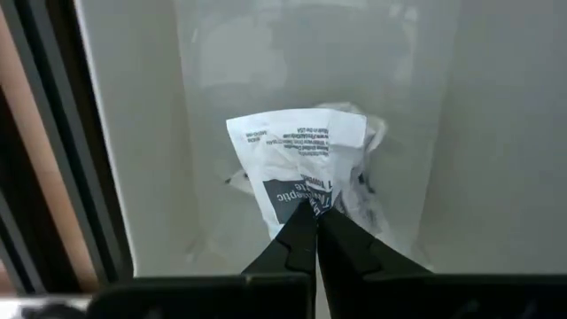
Input: Of the two, the spot at column 130, row 38 and the spot at column 367, row 169, which is closest to the camera?
Output: the spot at column 130, row 38
Input: Is it more than 0.06m from the camera to the spot at column 415, row 141? (Y/N)
Output: Y
Input: What's the range from the camera to the spot at column 19, row 155?
Output: ~0.156m
Input: If I'm looking through this camera, how far away is the spot at column 256, row 30?
Output: ~0.127m
